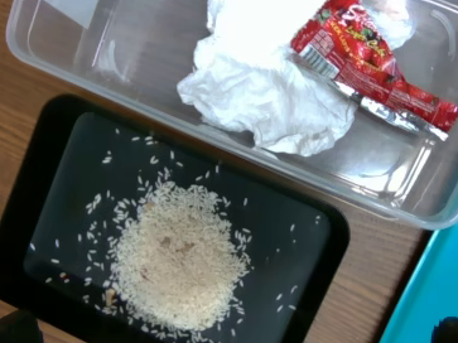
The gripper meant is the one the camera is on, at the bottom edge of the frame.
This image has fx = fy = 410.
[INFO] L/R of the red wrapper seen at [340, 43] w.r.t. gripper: right
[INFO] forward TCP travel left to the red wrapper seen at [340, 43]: 26 cm
